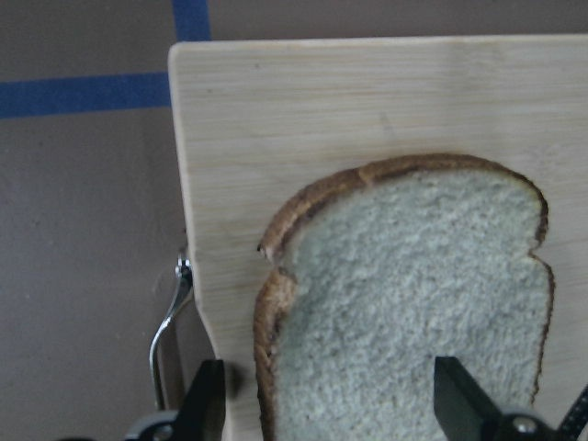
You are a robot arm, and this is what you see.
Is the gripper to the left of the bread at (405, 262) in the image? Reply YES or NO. YES
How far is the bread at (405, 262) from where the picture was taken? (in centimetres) 13.5
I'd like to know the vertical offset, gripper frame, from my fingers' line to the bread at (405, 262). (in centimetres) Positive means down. -4.8
